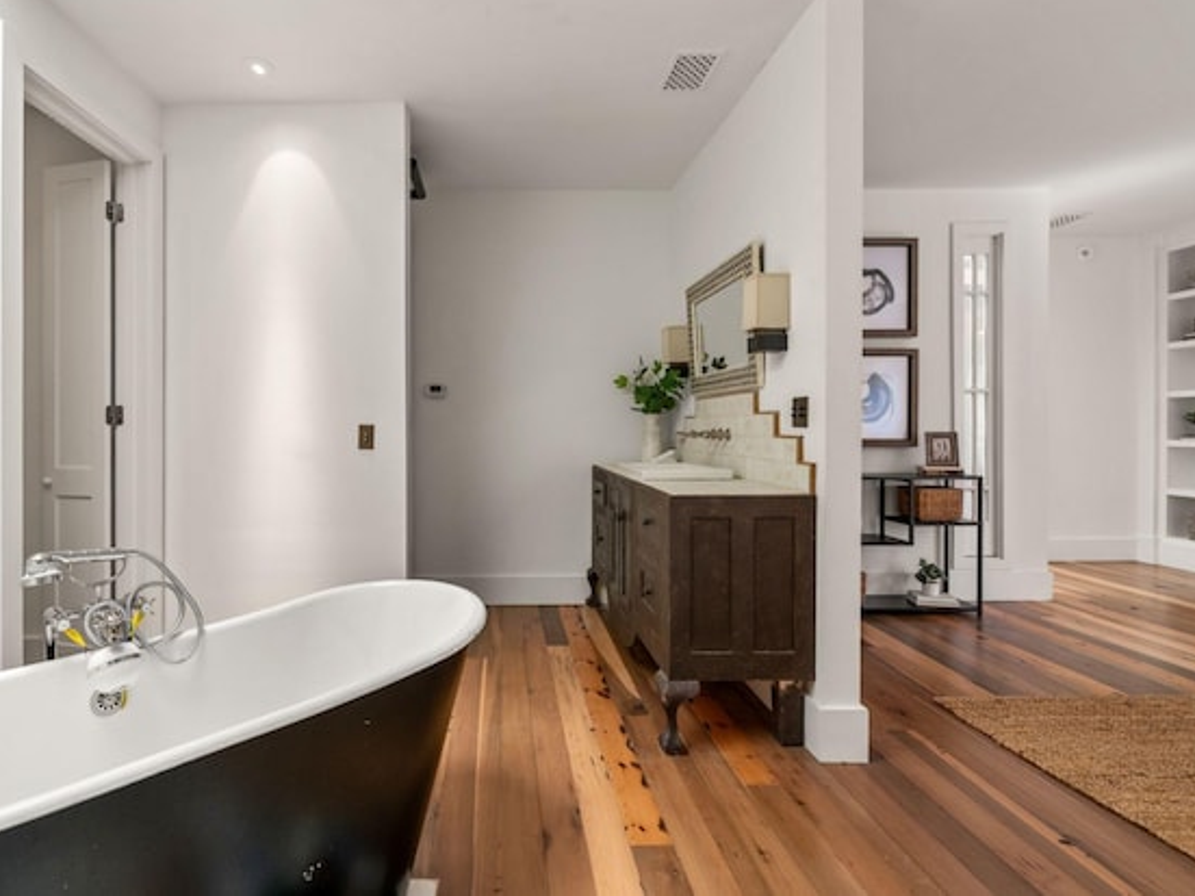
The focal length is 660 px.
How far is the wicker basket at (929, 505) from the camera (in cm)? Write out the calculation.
Edges: (896, 505), (963, 505)
True size ≈ 38.5 cm
Size in the image = 963 − 896 = 67 px
Distance from the camera = focal length × true size ÷ size in the image = 660 × 38.5 ÷ 67 = 379.3 cm
